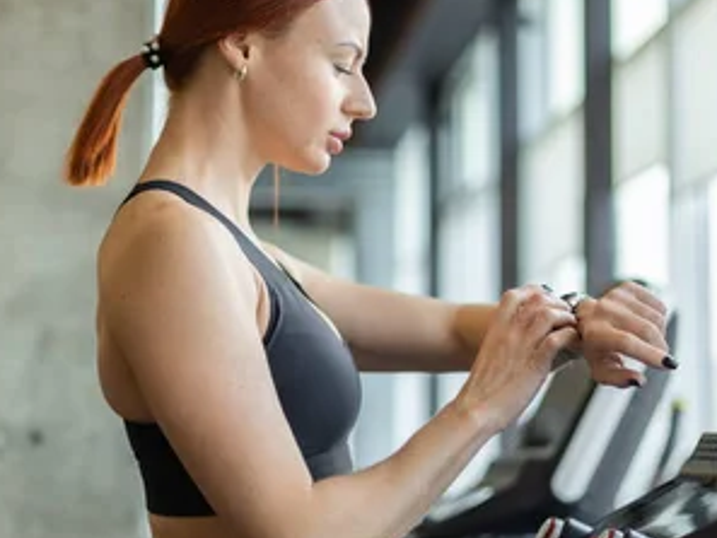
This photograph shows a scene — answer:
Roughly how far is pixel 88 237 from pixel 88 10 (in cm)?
44

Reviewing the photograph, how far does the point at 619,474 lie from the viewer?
314 centimetres

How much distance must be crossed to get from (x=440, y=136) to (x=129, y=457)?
7.89 metres

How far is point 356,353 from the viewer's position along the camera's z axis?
1943 millimetres

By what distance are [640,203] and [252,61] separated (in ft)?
16.4

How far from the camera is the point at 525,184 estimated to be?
8414mm

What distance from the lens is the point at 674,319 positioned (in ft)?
9.78

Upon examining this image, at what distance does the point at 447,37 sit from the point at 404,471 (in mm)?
8550

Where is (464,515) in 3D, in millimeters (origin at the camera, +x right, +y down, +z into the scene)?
(169, 393, 3116)

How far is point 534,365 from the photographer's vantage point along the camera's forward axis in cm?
149

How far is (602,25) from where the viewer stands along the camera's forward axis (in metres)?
6.53

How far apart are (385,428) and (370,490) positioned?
12.0 m

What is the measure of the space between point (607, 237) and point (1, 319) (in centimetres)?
339

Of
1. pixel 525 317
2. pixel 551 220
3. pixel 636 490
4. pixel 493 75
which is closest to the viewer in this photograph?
pixel 525 317

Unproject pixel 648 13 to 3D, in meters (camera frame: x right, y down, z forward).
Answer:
(0.94, -0.83, 6.38)

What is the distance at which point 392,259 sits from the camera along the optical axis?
1373cm

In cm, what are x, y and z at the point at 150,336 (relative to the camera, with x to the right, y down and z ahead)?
(-16, 5, 145)

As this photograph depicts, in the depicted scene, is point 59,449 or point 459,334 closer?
point 459,334

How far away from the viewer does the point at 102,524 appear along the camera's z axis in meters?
3.59

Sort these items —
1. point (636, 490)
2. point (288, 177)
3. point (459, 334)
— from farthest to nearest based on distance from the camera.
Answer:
point (288, 177), point (636, 490), point (459, 334)

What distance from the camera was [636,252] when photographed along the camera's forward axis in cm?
669

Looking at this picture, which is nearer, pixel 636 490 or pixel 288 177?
pixel 636 490

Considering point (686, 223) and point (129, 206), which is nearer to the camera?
point (129, 206)
